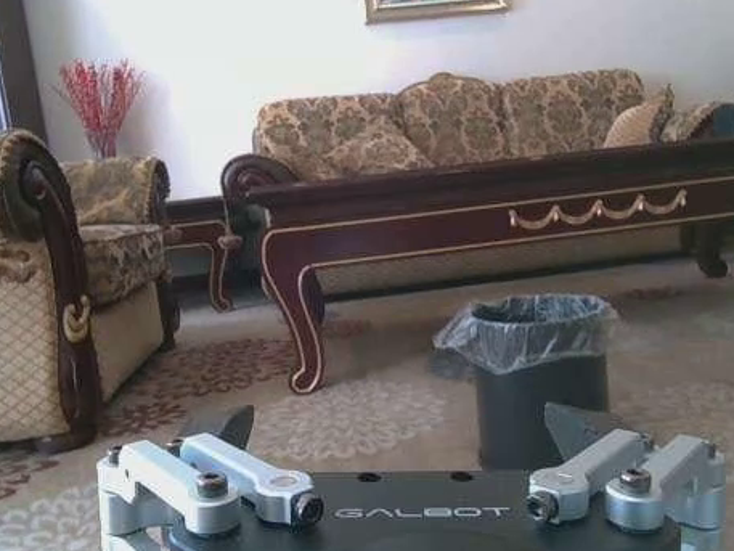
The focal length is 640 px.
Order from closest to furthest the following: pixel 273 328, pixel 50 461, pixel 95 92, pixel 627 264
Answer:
pixel 50 461
pixel 273 328
pixel 627 264
pixel 95 92

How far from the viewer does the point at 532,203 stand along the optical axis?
5.037 feet

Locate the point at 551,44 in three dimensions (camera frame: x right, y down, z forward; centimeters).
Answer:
(104.0, -130.2, 354.1)

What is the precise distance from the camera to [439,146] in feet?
10.617

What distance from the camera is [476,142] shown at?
3.248 metres

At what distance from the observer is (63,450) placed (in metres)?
1.341

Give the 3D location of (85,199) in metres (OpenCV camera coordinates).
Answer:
(-0.889, -0.239, 1.997)

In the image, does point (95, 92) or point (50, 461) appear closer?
point (50, 461)

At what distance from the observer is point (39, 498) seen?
1129 mm

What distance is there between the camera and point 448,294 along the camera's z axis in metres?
2.634

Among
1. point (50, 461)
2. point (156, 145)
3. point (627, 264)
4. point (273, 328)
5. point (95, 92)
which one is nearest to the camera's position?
point (50, 461)

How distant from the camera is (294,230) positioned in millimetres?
1499

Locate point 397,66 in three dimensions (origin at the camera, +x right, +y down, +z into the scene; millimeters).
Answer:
(170, -1158, 3500)

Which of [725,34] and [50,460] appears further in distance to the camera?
[725,34]

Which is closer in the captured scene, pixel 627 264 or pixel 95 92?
pixel 627 264

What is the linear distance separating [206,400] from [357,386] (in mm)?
376

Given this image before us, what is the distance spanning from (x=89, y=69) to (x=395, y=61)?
159.5 cm

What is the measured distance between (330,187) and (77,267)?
22.89 inches

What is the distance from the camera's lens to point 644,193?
1.555m

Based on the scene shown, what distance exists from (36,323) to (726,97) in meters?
3.673

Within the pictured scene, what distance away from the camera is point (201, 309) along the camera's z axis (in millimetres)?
2925

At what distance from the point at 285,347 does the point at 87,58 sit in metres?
2.289

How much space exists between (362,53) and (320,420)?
2608mm
